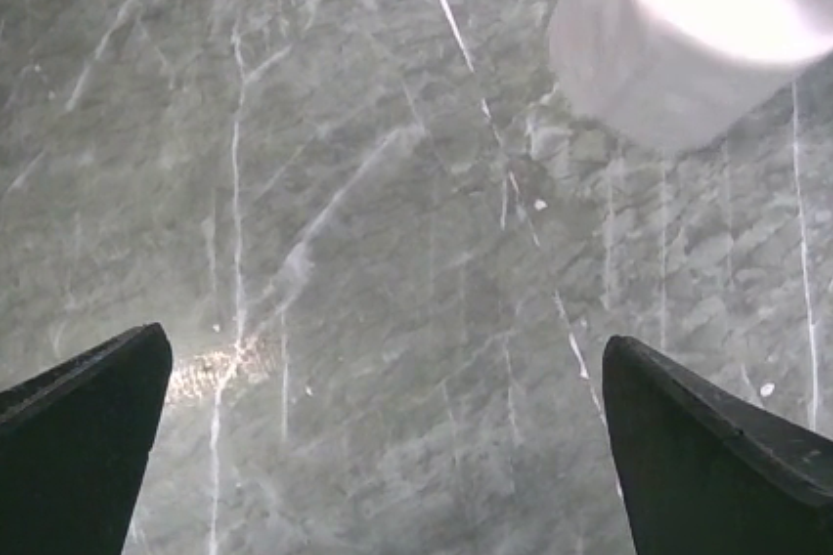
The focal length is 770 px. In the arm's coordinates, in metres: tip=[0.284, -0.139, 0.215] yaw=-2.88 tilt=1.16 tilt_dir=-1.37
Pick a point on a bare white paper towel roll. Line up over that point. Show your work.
Bare white paper towel roll: at (673, 38)
Spot straight below the gripper: (336, 417)
Offset right in the picture ≈ 0.122 m
Offset up in the picture ≈ 0.142 m
Picture right, in the arm's axes = (cos(yaw), sin(yaw)) = (cos(-2.88), sin(-2.88)) = (-0.966, -0.259)
Picture up, in the arm's axes = (-sin(yaw), cos(yaw)) = (0.259, -0.966)
Move = offset right · picture right + offset up · picture up = 0.122 · (-0.966, -0.259) + 0.142 · (0.259, -0.966) = (-0.081, -0.169) m
Target = tip + move = (0.284, -0.139) + (-0.081, -0.169) = (0.203, -0.308) m
Distance to move = √((-0.081)² + (-0.169)²) = 0.187 m
Lined up before moving (within 0.02 m)? 0.187 ≥ 0.02, so no
